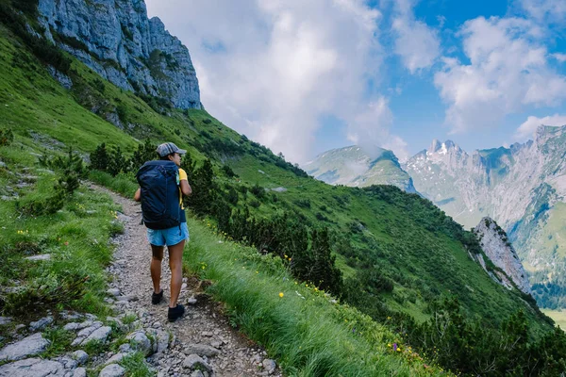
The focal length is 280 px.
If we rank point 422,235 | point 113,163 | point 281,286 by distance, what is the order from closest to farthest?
point 281,286 → point 113,163 → point 422,235

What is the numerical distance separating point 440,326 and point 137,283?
454 inches

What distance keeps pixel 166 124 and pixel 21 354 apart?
70.8 metres

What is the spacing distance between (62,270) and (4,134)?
17.1 metres

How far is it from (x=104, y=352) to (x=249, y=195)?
33.7m

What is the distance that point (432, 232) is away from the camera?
230ft

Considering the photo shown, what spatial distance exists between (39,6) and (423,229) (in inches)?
3878

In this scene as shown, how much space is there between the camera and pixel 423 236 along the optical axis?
64.4m

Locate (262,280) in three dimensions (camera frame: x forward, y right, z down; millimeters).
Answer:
(6066, -432, 1959)

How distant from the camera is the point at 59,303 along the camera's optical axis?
405cm

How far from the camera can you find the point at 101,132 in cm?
3616

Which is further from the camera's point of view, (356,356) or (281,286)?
(281,286)

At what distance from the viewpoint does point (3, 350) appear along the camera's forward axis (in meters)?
3.11

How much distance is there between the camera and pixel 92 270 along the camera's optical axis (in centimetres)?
550

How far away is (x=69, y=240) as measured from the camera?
653 centimetres

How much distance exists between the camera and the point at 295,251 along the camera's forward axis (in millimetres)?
13266

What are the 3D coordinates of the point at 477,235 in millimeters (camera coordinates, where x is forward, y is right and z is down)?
(77375, 52930, 12688)

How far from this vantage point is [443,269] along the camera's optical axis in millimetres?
49781

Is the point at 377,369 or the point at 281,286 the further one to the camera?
the point at 281,286

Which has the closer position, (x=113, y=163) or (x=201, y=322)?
(x=201, y=322)

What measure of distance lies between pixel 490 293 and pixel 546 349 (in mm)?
51089

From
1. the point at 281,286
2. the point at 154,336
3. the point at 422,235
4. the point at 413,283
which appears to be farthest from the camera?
the point at 422,235

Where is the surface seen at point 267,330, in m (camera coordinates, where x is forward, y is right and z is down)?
(4.35, -0.24, 2.17)
